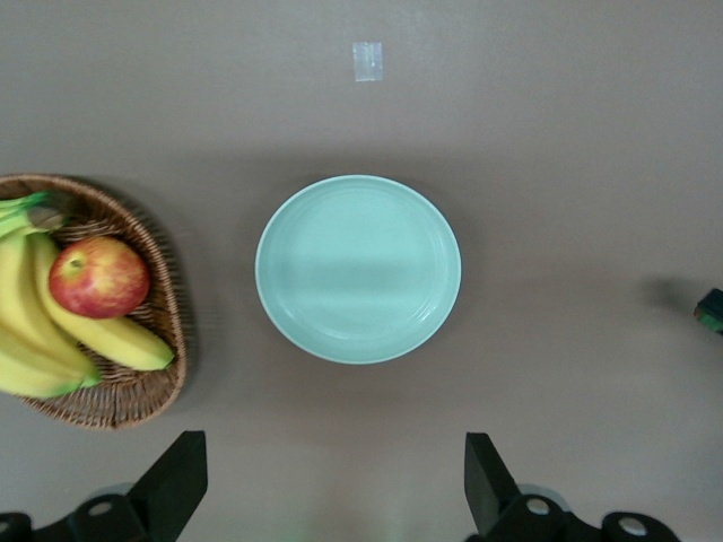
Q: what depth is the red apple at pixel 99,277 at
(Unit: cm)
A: Around 37.1 centimetres
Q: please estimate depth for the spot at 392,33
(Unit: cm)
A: Around 36.6 centimetres
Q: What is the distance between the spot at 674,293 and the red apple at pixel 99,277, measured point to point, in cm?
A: Around 56.4 centimetres
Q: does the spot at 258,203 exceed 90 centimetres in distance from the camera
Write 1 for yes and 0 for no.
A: 0
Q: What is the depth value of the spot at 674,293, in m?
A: Around 0.462 metres
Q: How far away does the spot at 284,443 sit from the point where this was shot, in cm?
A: Around 53.5 centimetres
